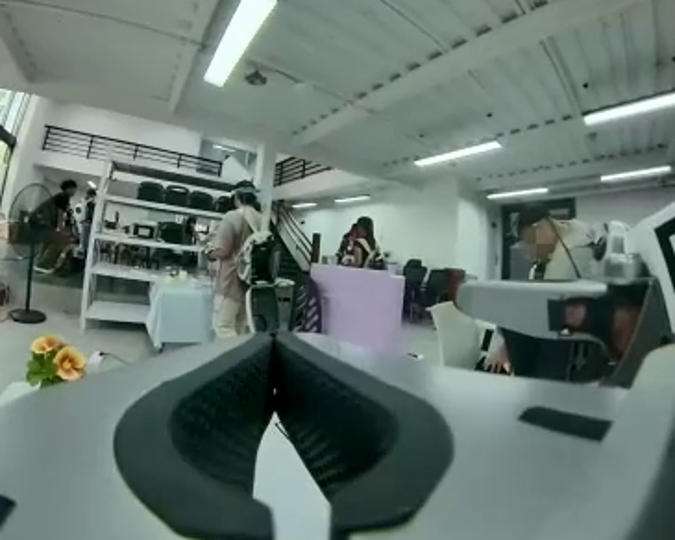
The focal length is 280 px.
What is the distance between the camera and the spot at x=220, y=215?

approx. 296.5 cm

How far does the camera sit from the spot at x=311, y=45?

approx. 190.2 cm

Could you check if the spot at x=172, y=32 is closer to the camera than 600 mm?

no

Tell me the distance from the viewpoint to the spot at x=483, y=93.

approx. 254.2 cm

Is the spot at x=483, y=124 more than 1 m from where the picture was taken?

yes

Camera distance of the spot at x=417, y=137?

approx. 381.9 cm

